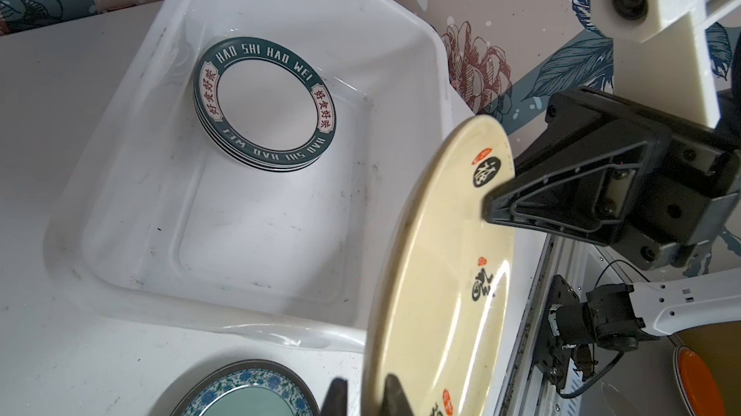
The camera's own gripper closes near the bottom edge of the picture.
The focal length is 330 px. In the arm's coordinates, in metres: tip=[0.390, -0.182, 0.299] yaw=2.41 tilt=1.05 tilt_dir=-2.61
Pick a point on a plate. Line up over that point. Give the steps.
Plate: at (443, 297)
Going straight down, the gripper lands at: (216, 398)
Offset right in the image ~ 0.057 m
Offset up in the image ~ 0.037 m
Image right, in the arm's axes = (cos(yaw), sin(yaw)) = (cos(2.41), sin(2.41)) = (-0.744, 0.668)
Image up, in the arm's axes = (-sin(yaw), cos(yaw)) = (-0.668, -0.744)
Move = offset right * image right + offset up * image up = 0.057 * (-0.744, 0.668) + 0.037 * (-0.668, -0.744) = (-0.067, 0.011) m
Target = tip + move = (0.390, -0.182) + (-0.067, 0.011) = (0.323, -0.171) m
Length of the move = sqrt((-0.067)**2 + 0.011**2) = 0.068 m
Lined up to begin with (within 0.02 m)? 0.068 >= 0.02, so no
